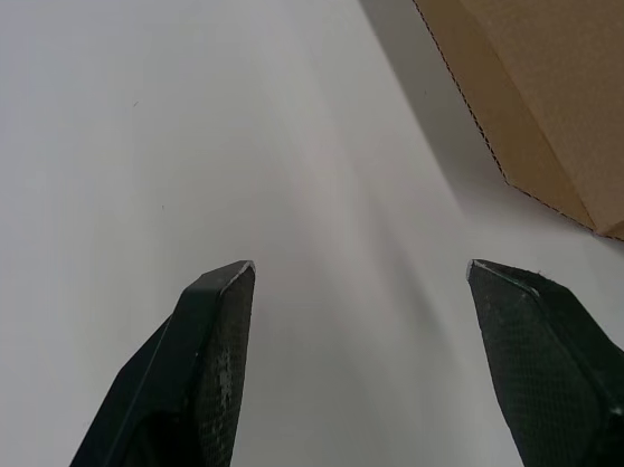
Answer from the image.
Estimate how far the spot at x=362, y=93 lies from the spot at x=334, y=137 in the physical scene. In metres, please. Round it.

Close to 0.02 metres.

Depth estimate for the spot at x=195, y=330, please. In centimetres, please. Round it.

It's 7 centimetres away.

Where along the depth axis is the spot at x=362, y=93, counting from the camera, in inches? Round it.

It's 7 inches away.

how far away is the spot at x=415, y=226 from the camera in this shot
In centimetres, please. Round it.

I'd say 15 centimetres.

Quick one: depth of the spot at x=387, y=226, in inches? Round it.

Estimated at 6 inches.

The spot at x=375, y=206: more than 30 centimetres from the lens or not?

No

